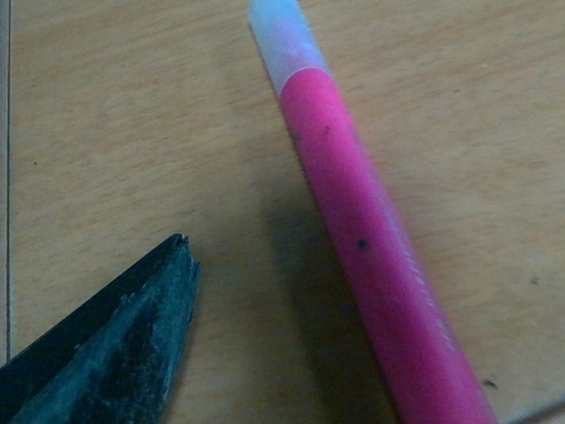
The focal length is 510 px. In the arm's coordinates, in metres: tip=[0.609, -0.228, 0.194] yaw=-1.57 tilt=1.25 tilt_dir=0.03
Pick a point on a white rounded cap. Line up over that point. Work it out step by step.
White rounded cap: at (283, 35)
Spot straight below the gripper: (399, 246)
Offset right in the image ≈ -0.027 m
Offset up in the image ≈ 0.058 m
Image right, in the arm's axes = (cos(yaw), sin(yaw)) = (cos(-1.57), sin(-1.57)) = (0.001, -1.000)
Image up, in the arm's axes = (-sin(yaw), cos(yaw)) = (1.000, 0.001)
Move = offset right × image right + offset up × image up = -0.027 × (0.001, -1.000) + 0.058 × (1.000, 0.001) = (0.058, 0.027) m
Target = tip + move = (0.609, -0.228) + (0.058, 0.027) = (0.667, -0.201) m
Length of the move = √(0.058² + 0.027²) = 0.064 m
Lined up already (within 0.02 m)? 0.064 ≥ 0.02, so no
